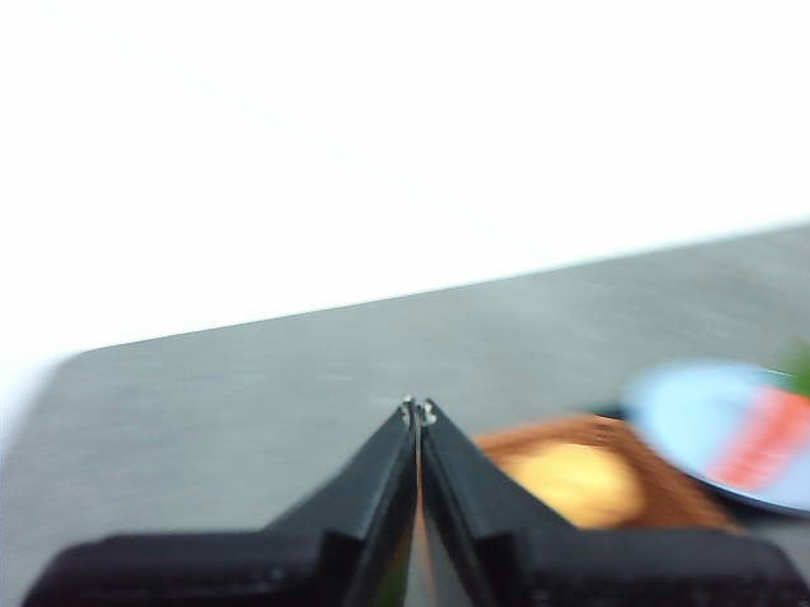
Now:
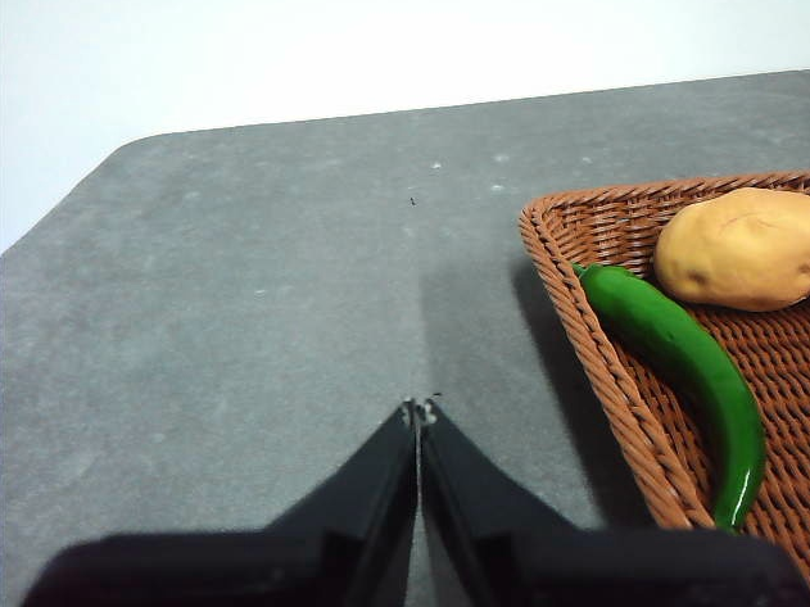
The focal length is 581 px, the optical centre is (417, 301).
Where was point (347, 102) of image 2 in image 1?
[241, 308]
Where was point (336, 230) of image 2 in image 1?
[243, 462]
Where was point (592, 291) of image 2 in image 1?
hidden
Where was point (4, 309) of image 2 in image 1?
out of view
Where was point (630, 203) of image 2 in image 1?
hidden
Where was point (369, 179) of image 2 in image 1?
[267, 397]
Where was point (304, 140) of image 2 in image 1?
[205, 352]
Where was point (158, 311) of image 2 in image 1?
hidden
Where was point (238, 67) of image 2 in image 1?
[139, 291]
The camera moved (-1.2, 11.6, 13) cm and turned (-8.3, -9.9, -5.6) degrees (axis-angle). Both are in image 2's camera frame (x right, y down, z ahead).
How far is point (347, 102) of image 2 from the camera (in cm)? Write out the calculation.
In image 1: (241, 308)
Lens distortion: small
Corrected for the turn = (241, 308) rotated by (8.3, 9.9, 5.6) degrees = (349, 213)
Disparity in y = 213 - 102 = 111 px
Pixels from centre = 213 - 301 = -88 px
Depth = (focal length × move down - pixels from centre × move ahead) / disparity = (581 × 11.6 - (-88) × 13) / 111 = (6739.6 - (-1144)) / 111 = 7883.6 / 111 = 71.0 cm
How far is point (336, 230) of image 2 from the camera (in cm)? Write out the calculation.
In image 1: (243, 462)
Lens distortion: small
Corrected for the turn = (243, 462) rotated by (8.3, 9.9, 5.6) degrees = (341, 358)
Disparity in y = 358 - 230 = 128 px
Pixels from centre = 358 - 301 = 57 px
Depth = (focal length × move down - pixels from centre × move ahead) / disparity = (581 × 11.6 - 57 × 13) / 128 = (6739.6 - 741) / 128 = 5998.6 / 128 = 46.9 cm
